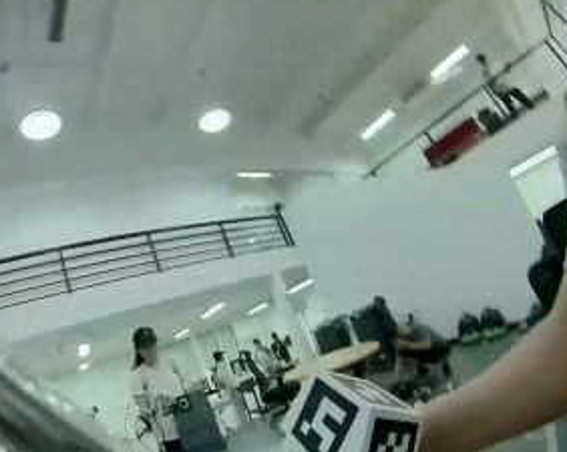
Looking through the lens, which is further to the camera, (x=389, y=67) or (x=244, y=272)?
(x=389, y=67)

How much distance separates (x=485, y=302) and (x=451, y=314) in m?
0.575

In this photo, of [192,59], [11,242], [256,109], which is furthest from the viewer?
[256,109]

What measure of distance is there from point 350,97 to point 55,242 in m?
8.490

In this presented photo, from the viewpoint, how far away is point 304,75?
26.183 ft

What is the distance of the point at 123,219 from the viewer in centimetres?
575.4

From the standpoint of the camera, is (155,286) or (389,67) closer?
(155,286)

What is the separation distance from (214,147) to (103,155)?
2.900 metres

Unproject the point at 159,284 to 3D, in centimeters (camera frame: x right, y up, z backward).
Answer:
(-221.8, -98.9, -513.8)

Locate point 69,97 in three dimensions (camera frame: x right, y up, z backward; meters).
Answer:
(-3.769, 2.687, -4.931)

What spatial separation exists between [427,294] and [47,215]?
700.7 cm

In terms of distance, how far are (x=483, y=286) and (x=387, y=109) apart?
293.46 inches

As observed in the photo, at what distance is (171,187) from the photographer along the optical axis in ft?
22.924

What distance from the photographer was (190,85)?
21.467 feet

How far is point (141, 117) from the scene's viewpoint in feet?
20.919

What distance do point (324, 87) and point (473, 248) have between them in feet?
19.760

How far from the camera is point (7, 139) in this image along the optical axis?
4459 millimetres

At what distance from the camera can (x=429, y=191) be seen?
5.063 metres

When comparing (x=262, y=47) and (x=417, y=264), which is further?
(x=262, y=47)

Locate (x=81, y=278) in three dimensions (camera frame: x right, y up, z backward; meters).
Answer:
(-3.475, -0.745, -4.503)

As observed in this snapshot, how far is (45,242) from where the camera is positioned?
455.0cm

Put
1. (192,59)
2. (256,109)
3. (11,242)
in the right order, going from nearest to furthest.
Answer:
(11,242) → (192,59) → (256,109)

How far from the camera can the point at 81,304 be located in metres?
4.155
